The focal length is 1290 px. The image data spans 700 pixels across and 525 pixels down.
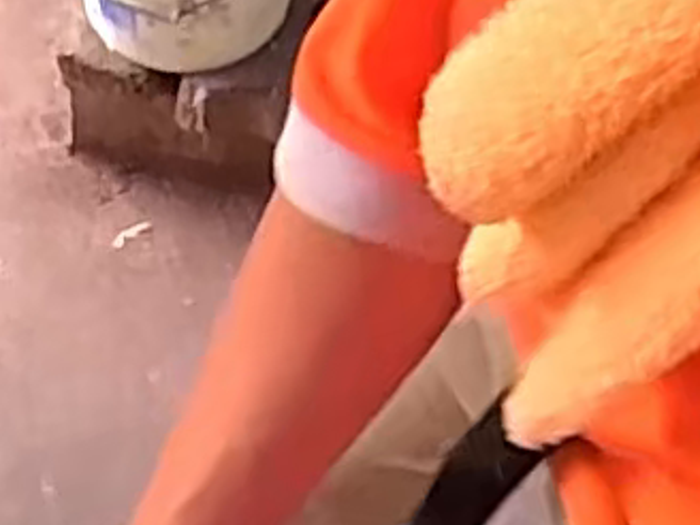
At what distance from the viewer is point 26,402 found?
4.621 ft

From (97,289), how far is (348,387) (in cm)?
111.7

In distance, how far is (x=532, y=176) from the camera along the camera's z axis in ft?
0.840

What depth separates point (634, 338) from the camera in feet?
0.886

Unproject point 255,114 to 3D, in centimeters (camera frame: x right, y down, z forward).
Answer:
(-10.2, -15.9, 138.0)

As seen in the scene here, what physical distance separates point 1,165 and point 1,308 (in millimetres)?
201

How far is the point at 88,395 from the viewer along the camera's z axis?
1.424m

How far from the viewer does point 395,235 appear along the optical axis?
15.74 inches

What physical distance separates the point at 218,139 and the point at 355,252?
3.357ft

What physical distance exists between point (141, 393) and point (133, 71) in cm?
36.5

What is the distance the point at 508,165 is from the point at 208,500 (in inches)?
7.08

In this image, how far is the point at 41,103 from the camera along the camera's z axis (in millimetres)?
1605

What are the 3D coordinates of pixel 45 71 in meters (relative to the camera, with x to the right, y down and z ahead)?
(-0.390, -0.246, 1.616)

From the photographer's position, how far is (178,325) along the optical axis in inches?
58.27

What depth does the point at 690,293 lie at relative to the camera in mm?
254

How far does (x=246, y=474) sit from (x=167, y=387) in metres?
1.063

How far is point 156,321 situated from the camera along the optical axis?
4.848 ft

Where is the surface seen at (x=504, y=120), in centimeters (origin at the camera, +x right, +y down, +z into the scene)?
(2.9, -2.7, 25.3)
